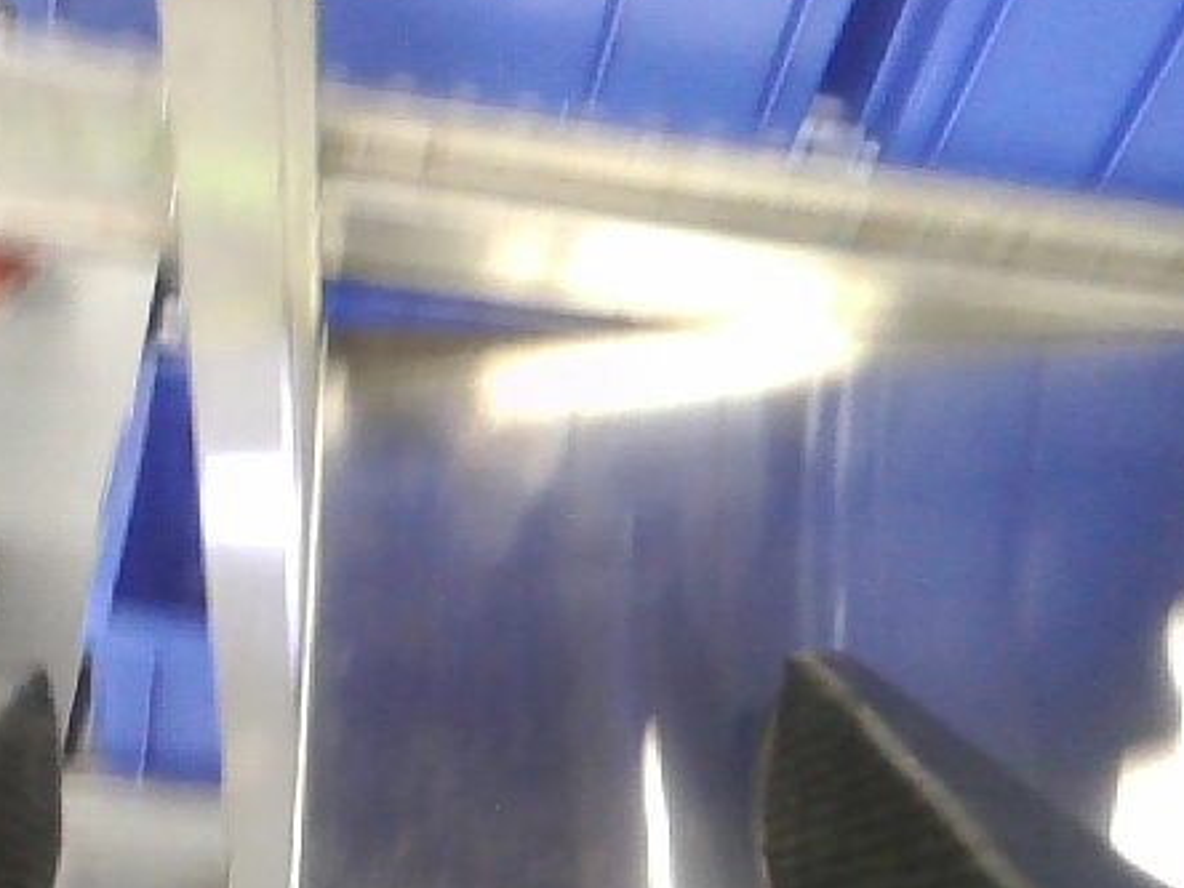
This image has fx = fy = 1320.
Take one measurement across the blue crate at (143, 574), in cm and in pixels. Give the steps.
Actual size ≈ 26.9 cm
Endpoints: (130, 419), (160, 775)
Apparent size = √((160 - 130)² + (775 - 419)²) = 357 px
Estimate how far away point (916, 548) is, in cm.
52.8
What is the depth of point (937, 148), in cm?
73.3
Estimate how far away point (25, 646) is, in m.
1.489
